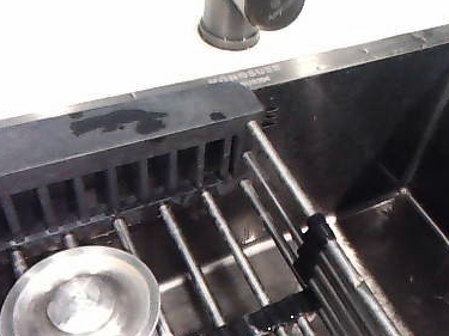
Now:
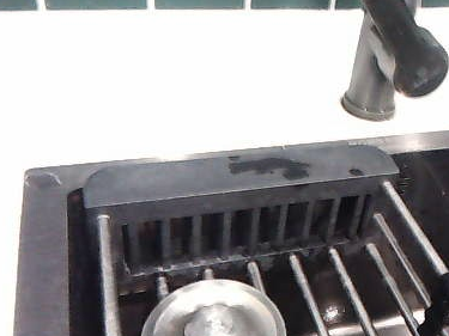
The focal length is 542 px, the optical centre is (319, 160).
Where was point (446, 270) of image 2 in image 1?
[313, 212]
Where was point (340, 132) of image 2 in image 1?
[199, 66]
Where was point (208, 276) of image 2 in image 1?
[70, 242]
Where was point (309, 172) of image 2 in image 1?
[165, 122]
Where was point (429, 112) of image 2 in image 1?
[294, 33]
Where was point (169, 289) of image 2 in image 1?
[26, 263]
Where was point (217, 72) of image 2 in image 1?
[47, 4]
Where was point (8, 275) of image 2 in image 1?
out of view
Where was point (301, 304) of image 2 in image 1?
[176, 255]
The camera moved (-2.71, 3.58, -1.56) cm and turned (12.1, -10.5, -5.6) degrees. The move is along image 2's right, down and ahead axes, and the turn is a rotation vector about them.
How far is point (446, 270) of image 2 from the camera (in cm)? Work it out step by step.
In image 1: (313, 212)
Lens distortion: small
Corrected for the turn = (313, 212) rotated by (-12.1, 10.5, 5.6) degrees = (404, 338)
Disparity in y = 338 - 270 = 68 px
Pixels from centre = 338 - 160 = 178 px
Depth = (focal length * move down - pixels from centre * move ahead) / disparity = (542 * 3.58 - 178 * (-1.56)) / 68 = (1940.36 - (-277.68)) / 68 = 2218.04 / 68 = 32.6 cm
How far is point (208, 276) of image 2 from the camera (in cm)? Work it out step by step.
In image 1: (70, 242)
Lens distortion: small
Corrected for the turn = (70, 242) rotated by (-12.1, 10.5, 5.6) degrees = (161, 335)
Disparity in y = 335 - 276 = 59 px
Pixels from centre = 335 - 160 = 175 px
Depth = (focal length * move down - pixels from centre * move ahead) / disparity = (542 * 3.58 - 175 * (-1.56)) / 59 = (1940.36 - (-273)) / 59 = 2213.36 / 59 = 37.5 cm
